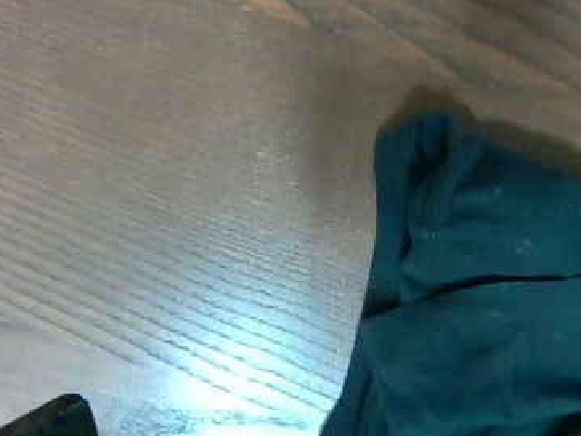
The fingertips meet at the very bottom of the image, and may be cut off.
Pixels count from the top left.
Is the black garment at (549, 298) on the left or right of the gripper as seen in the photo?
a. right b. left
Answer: a
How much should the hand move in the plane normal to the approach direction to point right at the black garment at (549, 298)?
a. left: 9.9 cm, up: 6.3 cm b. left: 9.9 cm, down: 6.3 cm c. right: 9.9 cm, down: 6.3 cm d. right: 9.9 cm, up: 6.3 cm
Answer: c
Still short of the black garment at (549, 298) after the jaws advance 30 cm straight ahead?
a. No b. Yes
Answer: a
